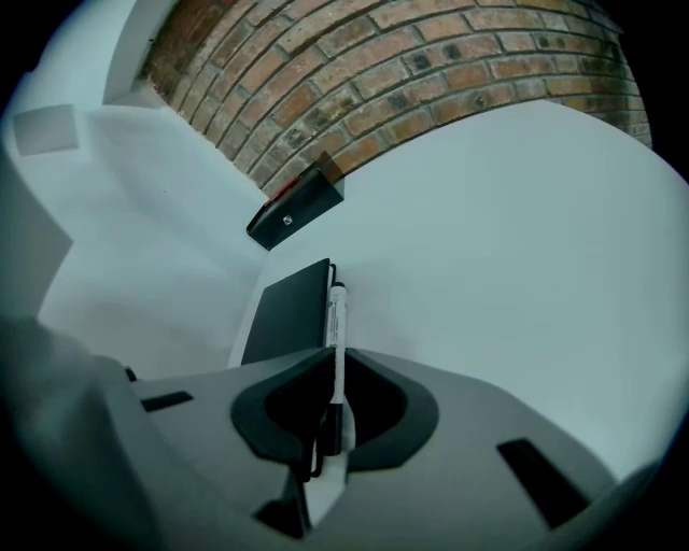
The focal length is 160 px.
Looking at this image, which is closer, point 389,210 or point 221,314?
point 389,210

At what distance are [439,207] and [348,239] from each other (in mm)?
119

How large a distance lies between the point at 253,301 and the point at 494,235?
37.3 centimetres

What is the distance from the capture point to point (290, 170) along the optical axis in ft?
1.233

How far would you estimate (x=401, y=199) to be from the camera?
0.657ft

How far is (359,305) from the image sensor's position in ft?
0.493

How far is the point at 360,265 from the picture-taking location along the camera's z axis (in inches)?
7.02

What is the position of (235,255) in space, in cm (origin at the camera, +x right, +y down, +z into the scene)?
(-25.4, -3.5, 34.0)

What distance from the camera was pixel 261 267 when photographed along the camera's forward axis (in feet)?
1.280

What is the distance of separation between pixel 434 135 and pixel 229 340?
586mm

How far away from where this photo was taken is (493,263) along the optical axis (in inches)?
3.78

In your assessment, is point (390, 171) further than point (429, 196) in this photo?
Yes

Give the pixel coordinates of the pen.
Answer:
[337,324]

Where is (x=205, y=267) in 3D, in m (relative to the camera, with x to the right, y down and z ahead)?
(-0.284, -0.006, 0.275)

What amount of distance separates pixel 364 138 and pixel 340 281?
13.29 inches

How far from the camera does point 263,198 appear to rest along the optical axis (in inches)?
16.98

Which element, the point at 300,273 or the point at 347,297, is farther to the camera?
the point at 300,273

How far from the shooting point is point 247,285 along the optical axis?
0.346 m
